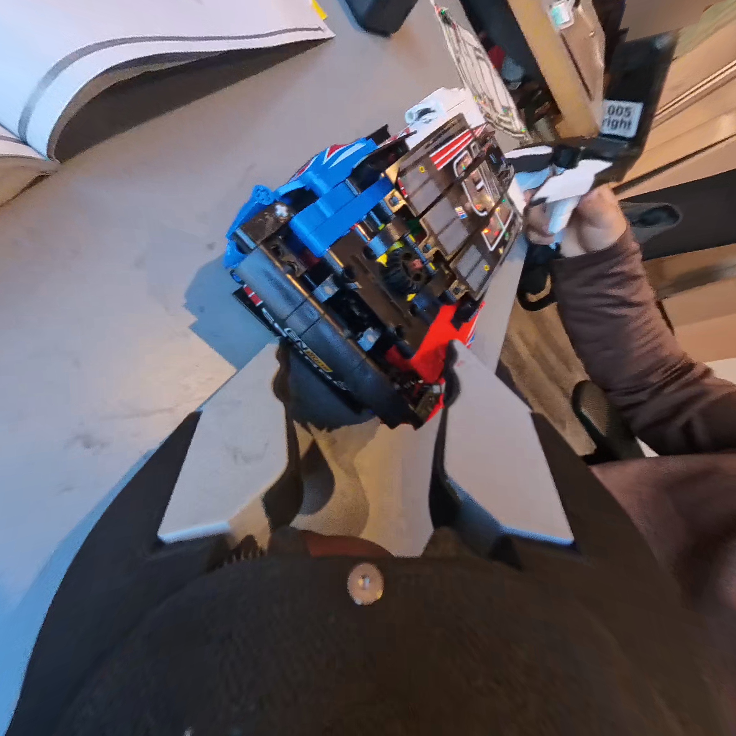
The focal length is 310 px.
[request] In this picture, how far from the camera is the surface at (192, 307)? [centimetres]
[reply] 13.3 cm
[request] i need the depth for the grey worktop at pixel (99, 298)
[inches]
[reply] 4.5 in
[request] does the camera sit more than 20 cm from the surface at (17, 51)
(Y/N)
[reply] N
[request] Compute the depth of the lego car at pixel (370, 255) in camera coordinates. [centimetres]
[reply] 12.9 cm
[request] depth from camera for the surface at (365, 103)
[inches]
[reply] 9.9 in
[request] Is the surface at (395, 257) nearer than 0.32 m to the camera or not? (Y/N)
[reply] Y
